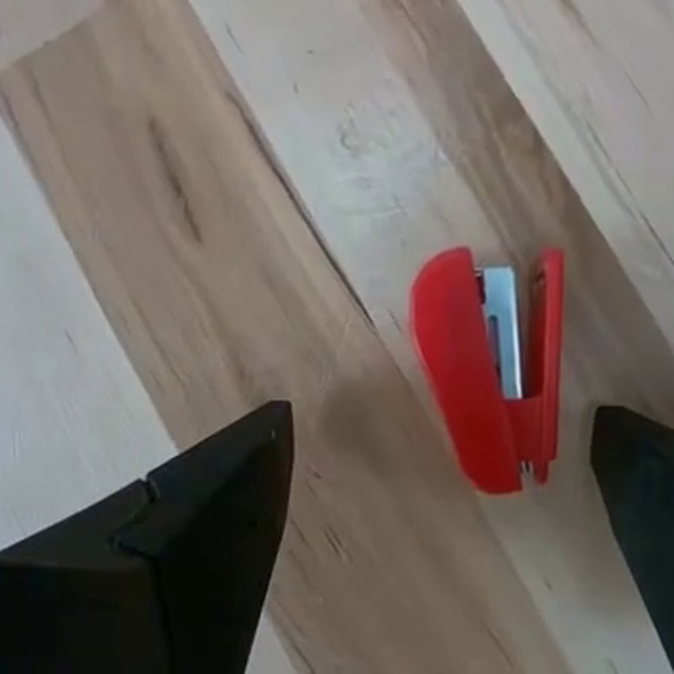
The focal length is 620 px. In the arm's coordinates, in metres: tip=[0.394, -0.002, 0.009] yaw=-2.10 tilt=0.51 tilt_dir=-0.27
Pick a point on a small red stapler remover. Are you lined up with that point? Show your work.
Small red stapler remover: pixel (494, 387)
Spot straight below the gripper: (456, 442)
Error right in the image ≈ 0.007 m
Error up in the image ≈ 0.010 m
Image right, in the arm's axes = (cos(yaw), sin(yaw)) = (cos(-2.10), sin(-2.10)) = (-0.505, -0.863)
Image up, in the arm's axes = (-sin(yaw), cos(yaw)) = (0.863, -0.505)
Move = error right * image right + error up * image up = 0.007 * (-0.505, -0.863) + 0.010 * (0.863, -0.505) = (0.005, -0.011) m
New position = tip + move = (0.394, -0.002) + (0.005, -0.011) = (0.399, -0.013) m
Length of the move = sqrt(0.005^2 + (-0.011)^2) = 0.012 m
Lined up (within 0.02 m)? 0.012 < 0.02, so yes
